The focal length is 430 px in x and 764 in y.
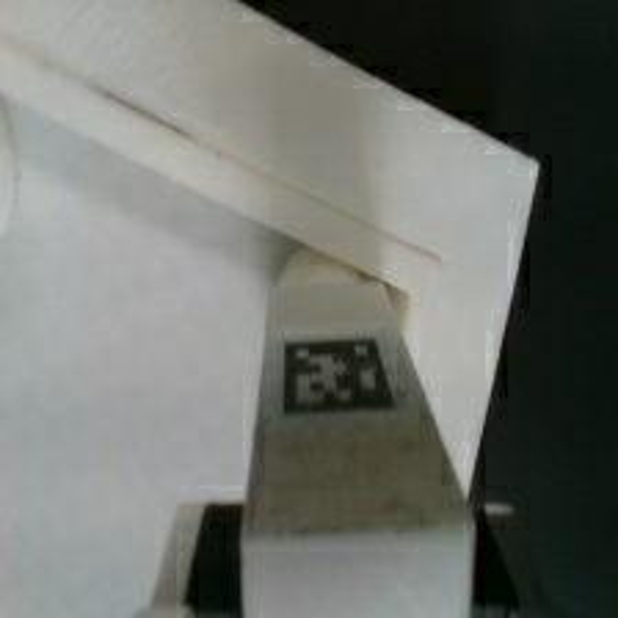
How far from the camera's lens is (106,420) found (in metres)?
0.149

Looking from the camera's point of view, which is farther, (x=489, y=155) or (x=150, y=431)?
(x=150, y=431)

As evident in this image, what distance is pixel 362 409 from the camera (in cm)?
7.6

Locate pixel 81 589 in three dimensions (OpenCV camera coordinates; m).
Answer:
(-0.084, 0.058, 0.159)

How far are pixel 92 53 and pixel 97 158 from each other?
3.3cm

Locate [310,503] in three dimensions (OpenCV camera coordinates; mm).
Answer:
(0, 16, 62)

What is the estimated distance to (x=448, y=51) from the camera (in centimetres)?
13.6

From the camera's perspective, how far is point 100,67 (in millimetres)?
107

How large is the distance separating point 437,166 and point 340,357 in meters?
0.046

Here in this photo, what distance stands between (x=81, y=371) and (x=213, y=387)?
0.044 metres

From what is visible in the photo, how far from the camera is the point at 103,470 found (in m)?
0.152

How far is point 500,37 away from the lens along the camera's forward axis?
13.6 centimetres

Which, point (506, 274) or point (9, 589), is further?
point (9, 589)

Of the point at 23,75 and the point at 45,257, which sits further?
the point at 45,257

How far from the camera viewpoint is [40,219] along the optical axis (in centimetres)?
13.8

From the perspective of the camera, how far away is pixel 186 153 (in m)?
0.111

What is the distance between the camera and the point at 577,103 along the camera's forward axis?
0.459 ft

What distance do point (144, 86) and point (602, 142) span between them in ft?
0.460

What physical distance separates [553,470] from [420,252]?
0.084 meters

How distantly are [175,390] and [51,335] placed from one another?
0.041 metres

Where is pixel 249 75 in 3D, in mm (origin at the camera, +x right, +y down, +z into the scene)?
(-16, -32, 109)
